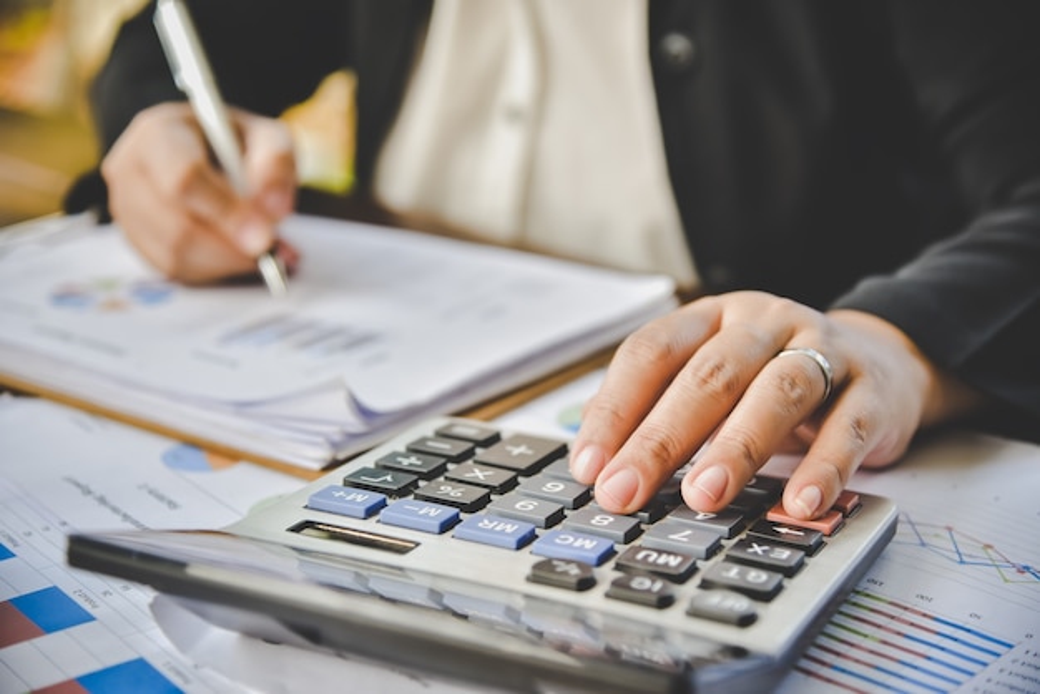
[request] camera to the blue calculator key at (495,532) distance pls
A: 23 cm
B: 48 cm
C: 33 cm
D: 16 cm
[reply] C
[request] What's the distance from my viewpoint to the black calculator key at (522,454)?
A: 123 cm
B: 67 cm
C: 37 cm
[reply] C
